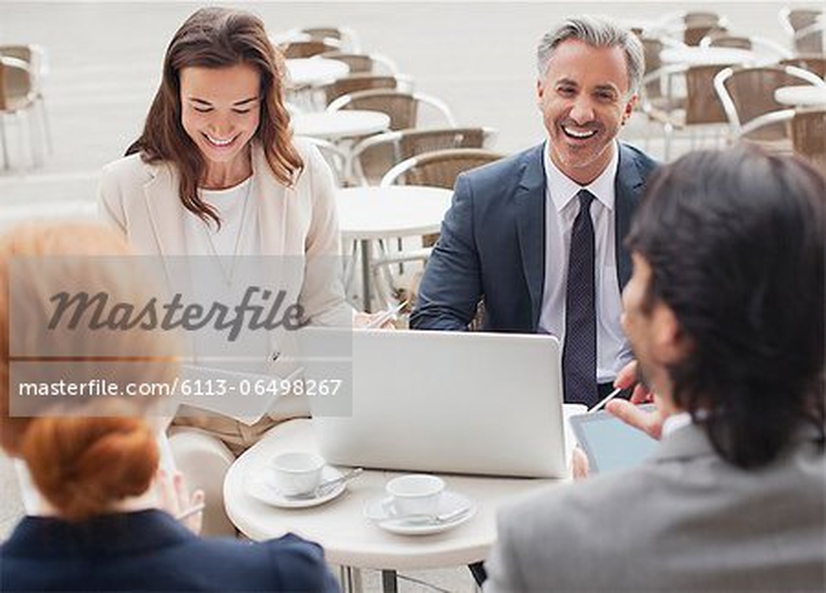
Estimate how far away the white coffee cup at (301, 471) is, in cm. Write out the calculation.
Edges: (271, 465), (325, 465)
Real span: about 9.4 cm
Apparent span = 325 - 271 = 54 px
Focal length: about 2110 px
Depth = focal length * real span / apparent span = 2110 * 9.4 / 54 = 367.3 cm
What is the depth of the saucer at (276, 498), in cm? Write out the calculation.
Edges: (246, 489), (347, 486)
Real span: about 17.7 cm
Apparent span = sqrt((347 - 246)^2 + (489 - 486)^2) = 101 px
Depth = focal length * real span / apparent span = 2110 * 17.7 / 101 = 369.8 cm
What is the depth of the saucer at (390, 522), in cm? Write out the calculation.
Edges: (368, 518), (475, 510)
Real span: about 17.7 cm
Apparent span = sqrt((475 - 368)^2 + (518 - 510)^2) = 107 px
Depth = focal length * real span / apparent span = 2110 * 17.7 / 107 = 349.0 cm
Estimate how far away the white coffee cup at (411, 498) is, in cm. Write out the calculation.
Edges: (385, 489), (445, 489)
Real span: about 9.9 cm
Apparent span = 445 - 385 = 60 px
Depth = focal length * real span / apparent span = 2110 * 9.9 / 60 = 348.1 cm
